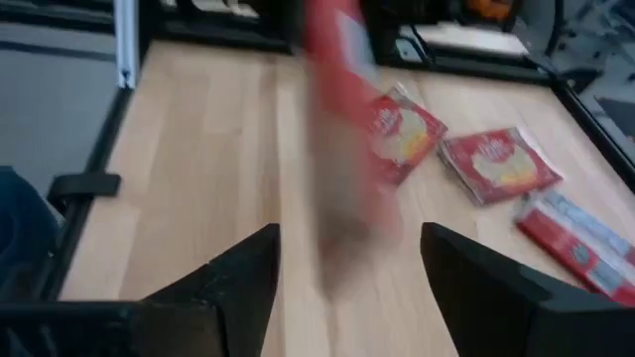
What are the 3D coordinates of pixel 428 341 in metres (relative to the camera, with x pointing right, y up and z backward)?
(0.100, -0.147, -0.291)

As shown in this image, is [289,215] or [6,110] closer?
[289,215]

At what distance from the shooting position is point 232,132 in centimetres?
39.5

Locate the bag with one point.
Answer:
(340, 129)

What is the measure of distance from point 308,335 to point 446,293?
21.8cm

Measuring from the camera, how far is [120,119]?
1.225 ft

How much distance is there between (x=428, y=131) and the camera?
0.446 metres

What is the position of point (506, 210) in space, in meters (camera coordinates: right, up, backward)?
(0.239, -0.039, -0.405)

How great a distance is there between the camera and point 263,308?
85 millimetres

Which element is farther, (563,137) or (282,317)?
(563,137)

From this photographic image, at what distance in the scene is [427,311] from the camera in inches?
12.13

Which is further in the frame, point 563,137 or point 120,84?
point 563,137

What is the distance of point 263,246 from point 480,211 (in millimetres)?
380

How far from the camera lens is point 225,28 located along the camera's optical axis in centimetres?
49.4

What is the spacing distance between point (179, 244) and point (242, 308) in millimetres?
261

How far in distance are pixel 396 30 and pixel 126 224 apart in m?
0.473

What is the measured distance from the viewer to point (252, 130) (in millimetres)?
403

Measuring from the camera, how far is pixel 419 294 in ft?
1.041
